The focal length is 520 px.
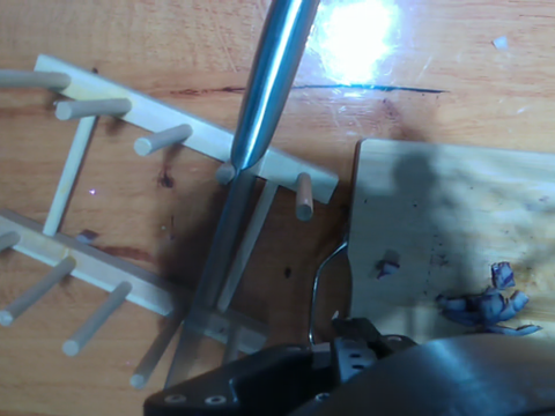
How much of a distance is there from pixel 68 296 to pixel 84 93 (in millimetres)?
152

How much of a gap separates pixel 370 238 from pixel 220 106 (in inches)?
5.33

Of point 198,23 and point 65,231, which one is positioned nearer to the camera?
point 198,23

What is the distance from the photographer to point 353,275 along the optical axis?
0.357m

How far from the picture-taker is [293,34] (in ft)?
0.805

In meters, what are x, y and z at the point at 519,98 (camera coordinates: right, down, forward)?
(0.158, -0.071, 0.348)

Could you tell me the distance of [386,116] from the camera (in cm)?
35.4

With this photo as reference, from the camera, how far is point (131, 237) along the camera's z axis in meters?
0.377

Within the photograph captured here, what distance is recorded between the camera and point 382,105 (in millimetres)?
352

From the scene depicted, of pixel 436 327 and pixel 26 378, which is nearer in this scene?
pixel 436 327

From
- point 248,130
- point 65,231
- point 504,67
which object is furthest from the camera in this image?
point 65,231

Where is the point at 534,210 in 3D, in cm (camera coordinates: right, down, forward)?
(16.6, 0.2, 34.4)

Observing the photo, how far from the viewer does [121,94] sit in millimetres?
341

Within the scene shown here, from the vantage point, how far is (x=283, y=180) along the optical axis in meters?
0.348

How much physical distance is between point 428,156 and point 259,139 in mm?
132

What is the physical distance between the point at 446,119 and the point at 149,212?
0.214 meters

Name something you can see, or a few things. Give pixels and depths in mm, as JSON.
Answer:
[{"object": "rack", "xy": [105, 266], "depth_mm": 363}, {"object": "board", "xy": [511, 220], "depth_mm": 346}, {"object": "knife handle", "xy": [274, 69], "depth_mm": 249}, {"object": "onions", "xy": [487, 305], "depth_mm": 347}]

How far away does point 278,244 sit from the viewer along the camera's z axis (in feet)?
1.227
